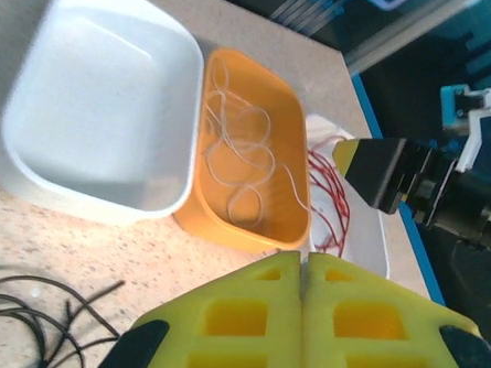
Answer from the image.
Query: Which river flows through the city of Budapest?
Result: The Danube flows through Budapest.
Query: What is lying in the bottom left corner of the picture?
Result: Black cables
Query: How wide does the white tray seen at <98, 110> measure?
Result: 0.162 meters.
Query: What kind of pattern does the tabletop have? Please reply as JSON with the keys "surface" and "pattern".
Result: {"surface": "tabletop", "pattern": "speckled"}
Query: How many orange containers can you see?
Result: One
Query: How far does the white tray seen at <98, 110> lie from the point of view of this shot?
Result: 0.435 meters.
